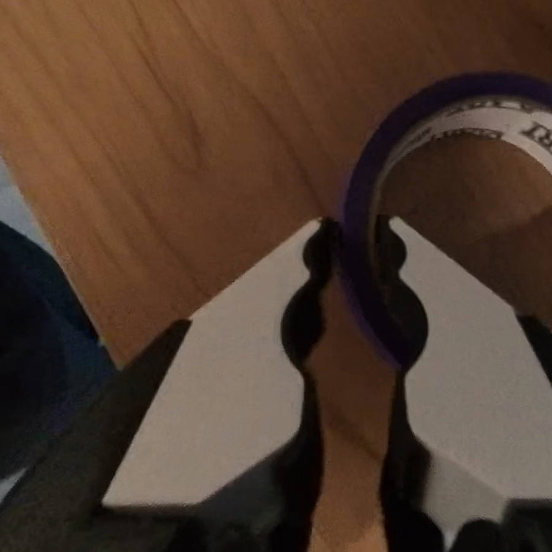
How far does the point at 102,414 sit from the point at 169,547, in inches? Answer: 1.0 inches or so.
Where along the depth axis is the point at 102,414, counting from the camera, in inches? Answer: 3.2 inches, roughly.
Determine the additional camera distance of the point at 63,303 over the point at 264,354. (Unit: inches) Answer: by 22.2 inches
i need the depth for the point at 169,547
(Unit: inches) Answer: Depth: 2.5 inches.
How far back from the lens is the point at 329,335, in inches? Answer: Approximately 6.0 inches.
